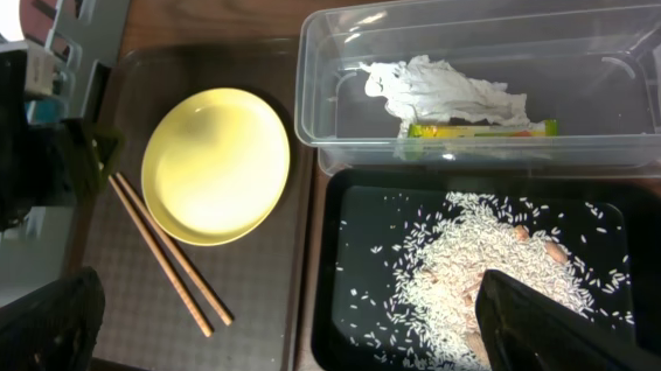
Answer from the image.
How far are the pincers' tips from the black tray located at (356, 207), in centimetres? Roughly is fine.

31 centimetres

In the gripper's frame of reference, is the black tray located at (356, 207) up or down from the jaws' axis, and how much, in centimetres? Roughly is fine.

13 centimetres down

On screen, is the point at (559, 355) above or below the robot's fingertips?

below

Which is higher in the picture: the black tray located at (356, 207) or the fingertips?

the black tray located at (356, 207)

